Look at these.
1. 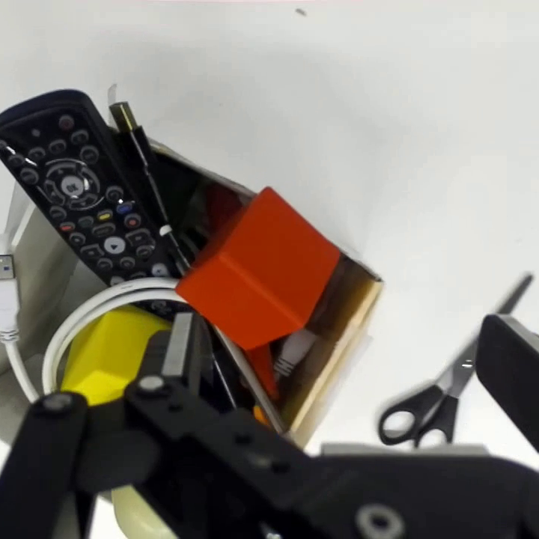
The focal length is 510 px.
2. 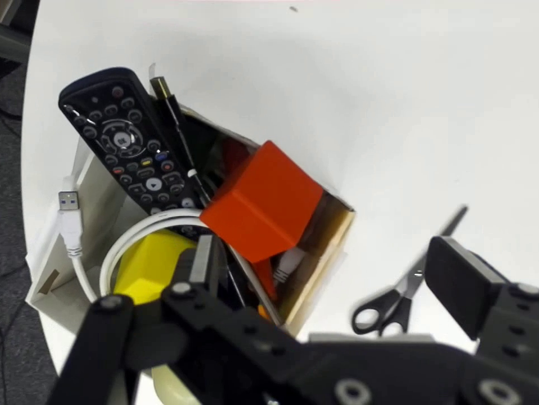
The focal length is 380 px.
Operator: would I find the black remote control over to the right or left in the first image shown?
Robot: left
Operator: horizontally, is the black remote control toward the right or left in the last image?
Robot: left
